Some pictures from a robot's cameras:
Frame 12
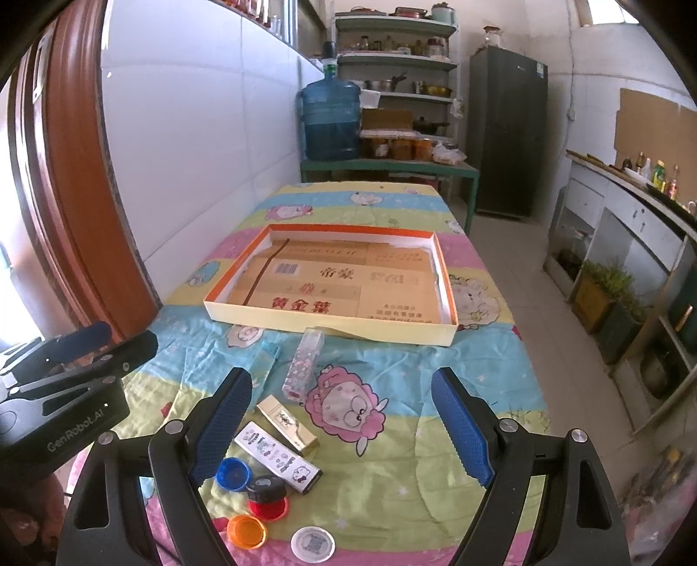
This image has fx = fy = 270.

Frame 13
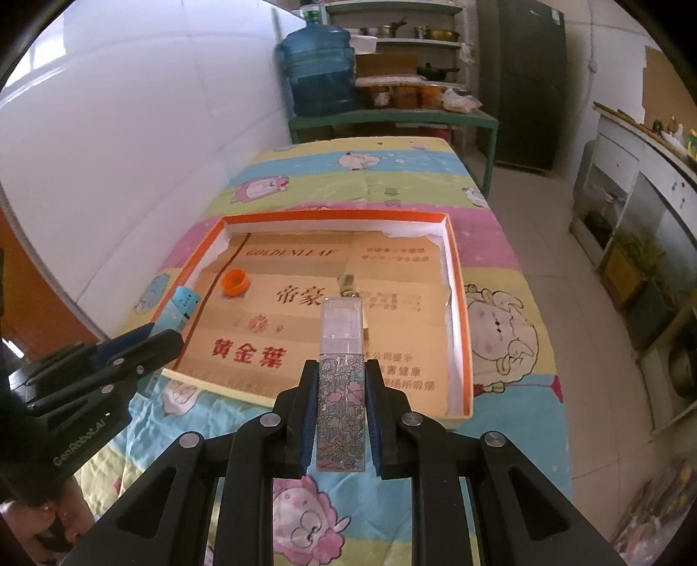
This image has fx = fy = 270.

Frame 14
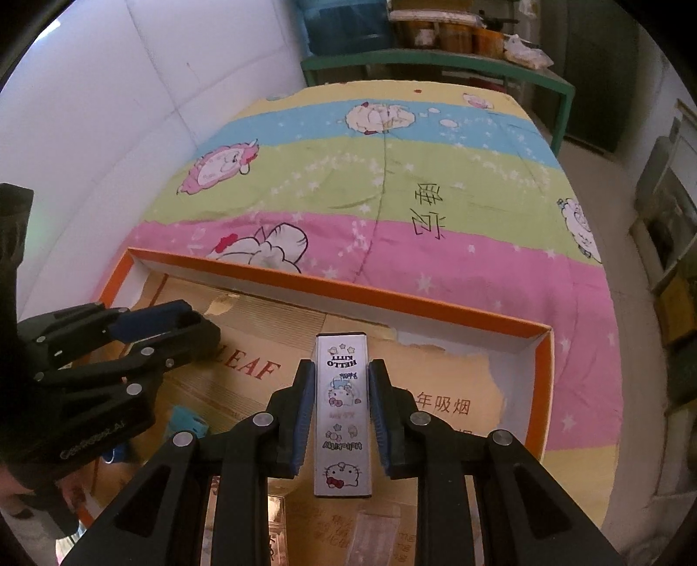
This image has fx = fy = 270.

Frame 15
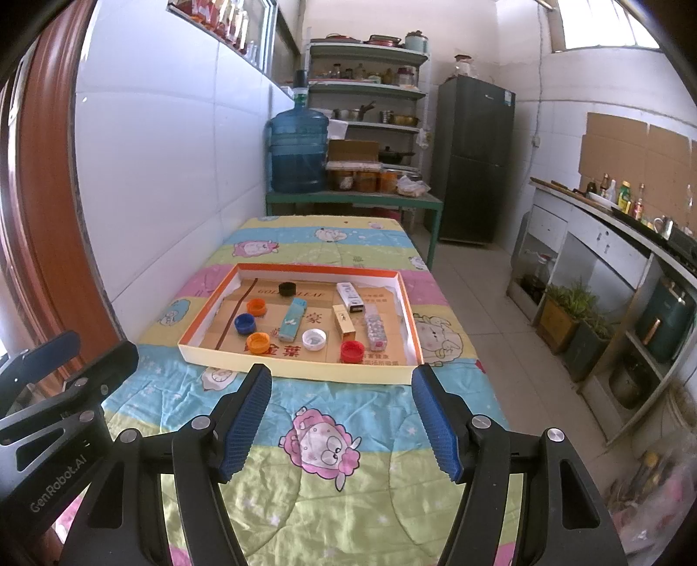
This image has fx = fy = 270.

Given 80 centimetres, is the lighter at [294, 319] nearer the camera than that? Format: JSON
{"value": true}

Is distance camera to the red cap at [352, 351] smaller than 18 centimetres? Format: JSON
{"value": false}

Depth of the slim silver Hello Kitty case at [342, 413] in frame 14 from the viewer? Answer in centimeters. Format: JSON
{"value_cm": 11.0}

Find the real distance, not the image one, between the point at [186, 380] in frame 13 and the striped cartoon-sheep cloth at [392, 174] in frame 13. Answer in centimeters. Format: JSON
{"value_cm": 43.5}

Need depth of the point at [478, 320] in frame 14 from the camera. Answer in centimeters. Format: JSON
{"value_cm": 10.8}

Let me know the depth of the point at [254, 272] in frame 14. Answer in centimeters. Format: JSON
{"value_cm": 13.7}

